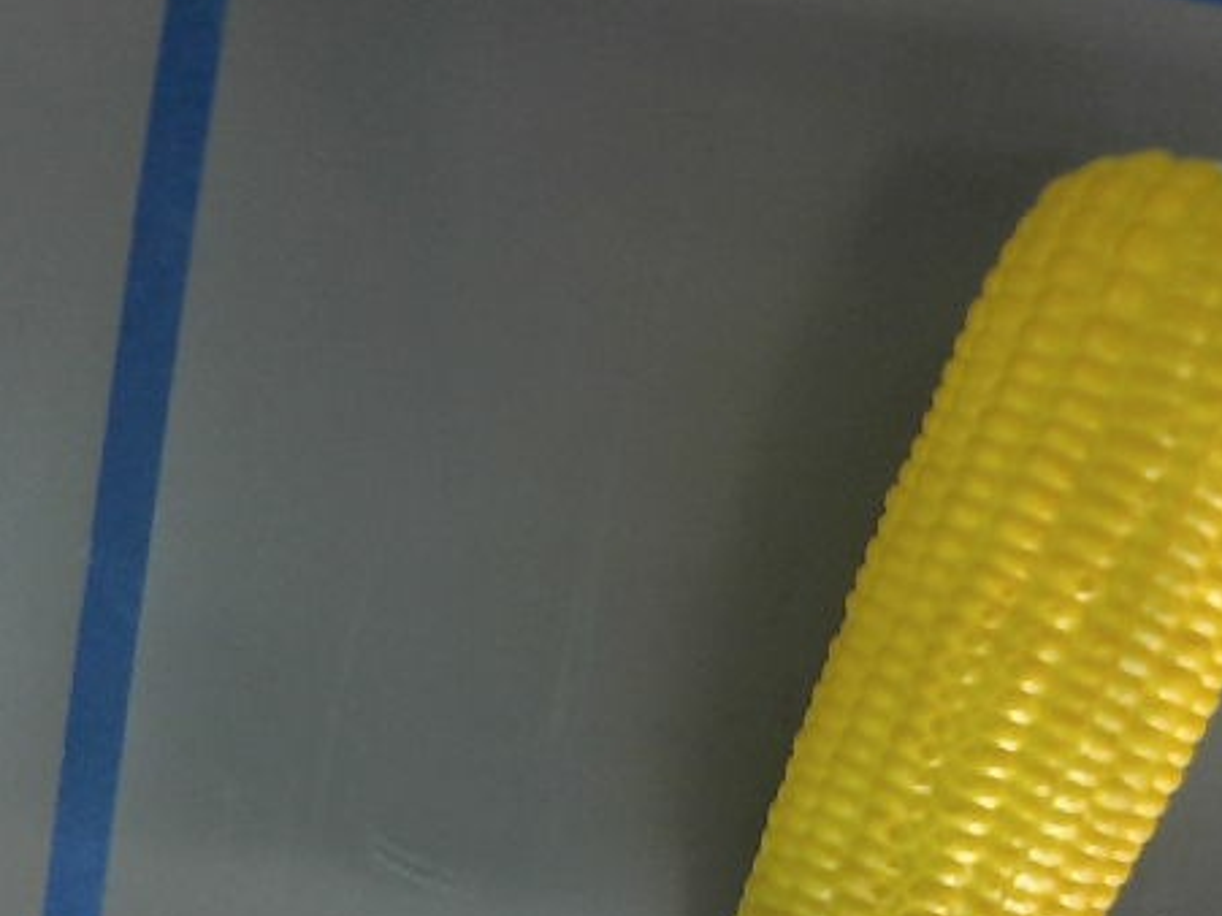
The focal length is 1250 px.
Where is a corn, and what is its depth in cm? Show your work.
Position in the image: (1112, 483)
Edges: (830, 653), (1164, 803)
Size in the image = √((1164 − 830)² + (803 − 653)²) = 366 px
True size ≈ 4.7 cm
Distance = focal length × true size / size in the image = 1250 × 4.7 / 366 = 16.1 cm
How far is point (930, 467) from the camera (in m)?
0.166
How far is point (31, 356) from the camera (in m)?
0.200
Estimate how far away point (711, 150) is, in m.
0.194
